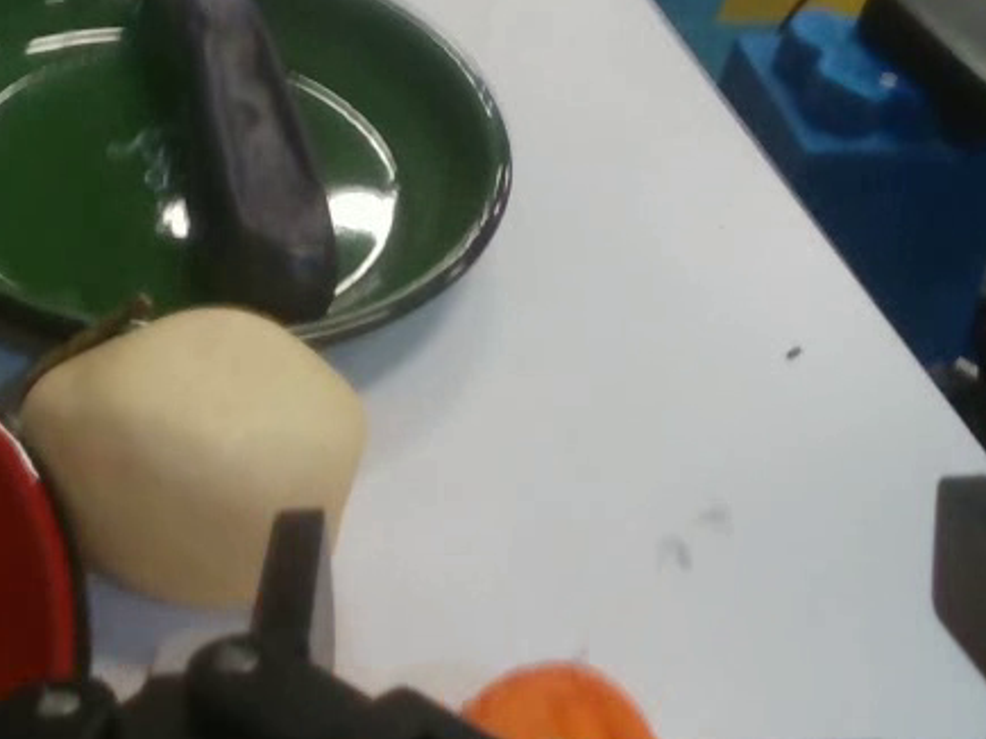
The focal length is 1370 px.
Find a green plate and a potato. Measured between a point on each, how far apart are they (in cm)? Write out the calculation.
Green plate: pixel (17, 155), depth ≈ 48.2 cm
Potato: pixel (202, 425), depth ≈ 33.2 cm
Difference in the image plane ≈ 11.6 cm
Depth difference = 48.2 - 33.2 = 15.0 cm
Straight-line distance = √(difference in the image plane² + depth difference²) = √(11.6² + 15.0²) = 19.0 cm
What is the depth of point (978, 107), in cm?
100.6
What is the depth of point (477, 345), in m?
0.458
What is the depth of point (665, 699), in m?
0.371
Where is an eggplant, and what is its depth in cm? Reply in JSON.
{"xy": [264, 232], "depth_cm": 42.0}
